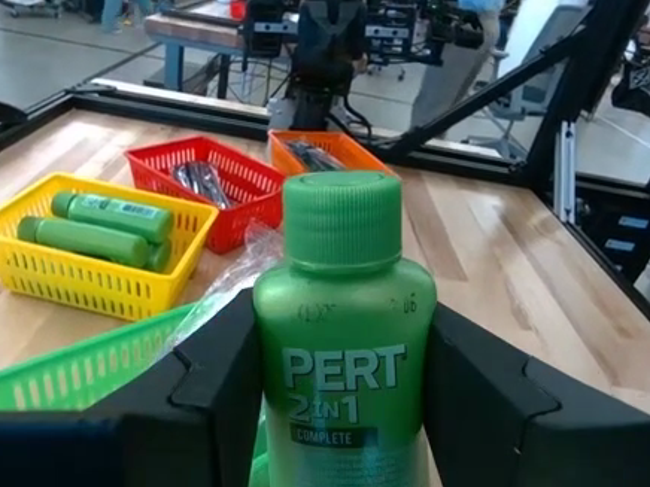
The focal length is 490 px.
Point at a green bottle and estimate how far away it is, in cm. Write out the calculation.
Position in the image: (131, 218)
Endpoints: (54, 197), (169, 229)
Size in pixels = √((169 - 54)² + (229 - 197)²) = 119 px
Real size ≈ 10.1 cm
Distance = focal length × real size / size in pixels = 490 × 10.1 / 119 = 41.6 cm
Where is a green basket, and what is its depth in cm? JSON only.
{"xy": [69, 377], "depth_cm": 25.5}
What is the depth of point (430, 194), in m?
0.67
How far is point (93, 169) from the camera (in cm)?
56.5
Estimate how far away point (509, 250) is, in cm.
55.9
